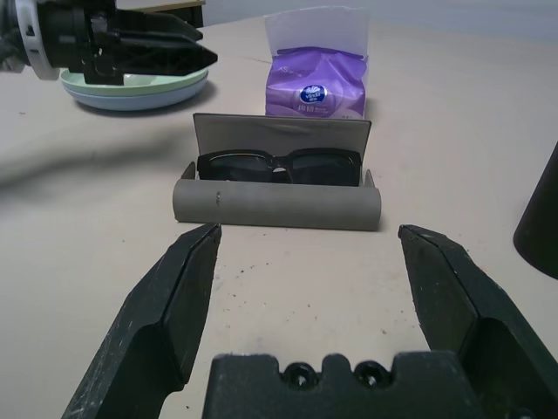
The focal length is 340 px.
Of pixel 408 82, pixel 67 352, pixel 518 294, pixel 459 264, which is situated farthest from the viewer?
pixel 408 82

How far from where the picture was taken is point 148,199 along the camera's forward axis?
27.4 cm

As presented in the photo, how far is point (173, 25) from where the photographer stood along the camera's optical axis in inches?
12.12

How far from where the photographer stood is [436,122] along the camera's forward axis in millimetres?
419

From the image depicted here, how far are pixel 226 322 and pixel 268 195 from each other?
93mm

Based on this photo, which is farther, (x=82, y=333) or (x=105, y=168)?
(x=105, y=168)

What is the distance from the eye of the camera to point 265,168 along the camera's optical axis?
0.924ft

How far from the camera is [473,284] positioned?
0.277ft

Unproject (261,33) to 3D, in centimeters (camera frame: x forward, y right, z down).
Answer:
(85.5, -3.8, -43.9)

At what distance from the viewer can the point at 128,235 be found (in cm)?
23.9

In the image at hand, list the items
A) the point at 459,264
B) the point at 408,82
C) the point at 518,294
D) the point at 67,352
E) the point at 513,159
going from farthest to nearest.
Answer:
the point at 408,82 > the point at 513,159 > the point at 518,294 > the point at 67,352 > the point at 459,264

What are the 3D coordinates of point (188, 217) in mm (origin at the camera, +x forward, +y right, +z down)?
(251, -65, 7)

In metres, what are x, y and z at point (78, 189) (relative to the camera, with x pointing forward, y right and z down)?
(0.282, -0.166, -0.015)

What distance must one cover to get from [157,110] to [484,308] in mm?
427

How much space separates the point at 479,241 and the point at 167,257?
0.759 feet

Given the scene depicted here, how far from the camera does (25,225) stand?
24.3cm

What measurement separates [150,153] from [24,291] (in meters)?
0.176

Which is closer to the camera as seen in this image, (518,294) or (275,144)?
(518,294)

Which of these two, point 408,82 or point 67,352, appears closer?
point 67,352

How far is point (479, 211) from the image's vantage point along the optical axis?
0.273 metres

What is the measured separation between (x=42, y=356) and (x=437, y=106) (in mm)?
493

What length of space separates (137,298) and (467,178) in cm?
31.8

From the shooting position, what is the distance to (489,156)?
13.77 inches
